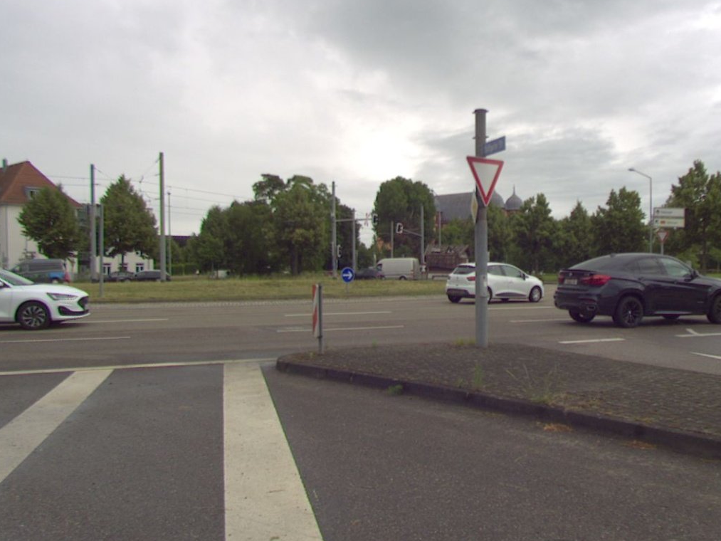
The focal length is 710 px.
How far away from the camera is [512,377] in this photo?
762cm

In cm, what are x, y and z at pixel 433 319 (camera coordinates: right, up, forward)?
(199, -126, 1882)

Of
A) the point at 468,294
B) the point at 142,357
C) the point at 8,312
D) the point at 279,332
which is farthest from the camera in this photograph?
the point at 468,294

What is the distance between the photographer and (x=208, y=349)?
1271cm

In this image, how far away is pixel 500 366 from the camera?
8.58 m

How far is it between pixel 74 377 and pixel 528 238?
68.4 meters

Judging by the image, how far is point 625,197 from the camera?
216 ft

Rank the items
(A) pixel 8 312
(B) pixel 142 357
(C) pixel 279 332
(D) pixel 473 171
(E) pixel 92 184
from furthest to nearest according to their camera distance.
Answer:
(E) pixel 92 184 → (A) pixel 8 312 → (C) pixel 279 332 → (B) pixel 142 357 → (D) pixel 473 171

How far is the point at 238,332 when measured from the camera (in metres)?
15.8

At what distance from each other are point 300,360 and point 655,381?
4.76 metres

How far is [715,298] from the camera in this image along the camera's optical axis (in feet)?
53.7

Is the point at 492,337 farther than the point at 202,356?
Yes

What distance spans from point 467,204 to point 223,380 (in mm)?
4556

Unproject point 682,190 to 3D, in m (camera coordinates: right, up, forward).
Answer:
(27.36, 6.64, 58.07)

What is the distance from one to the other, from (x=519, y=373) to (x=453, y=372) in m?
0.75

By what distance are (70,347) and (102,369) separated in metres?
3.23

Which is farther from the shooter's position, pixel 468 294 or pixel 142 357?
pixel 468 294

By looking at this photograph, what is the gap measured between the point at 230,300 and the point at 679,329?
15498mm

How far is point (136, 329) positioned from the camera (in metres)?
16.8

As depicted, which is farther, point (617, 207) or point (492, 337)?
point (617, 207)

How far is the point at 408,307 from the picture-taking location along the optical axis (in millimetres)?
23945

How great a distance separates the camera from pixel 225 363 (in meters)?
11.0

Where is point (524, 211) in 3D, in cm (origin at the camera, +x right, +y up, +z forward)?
(1780, 617, 7566)
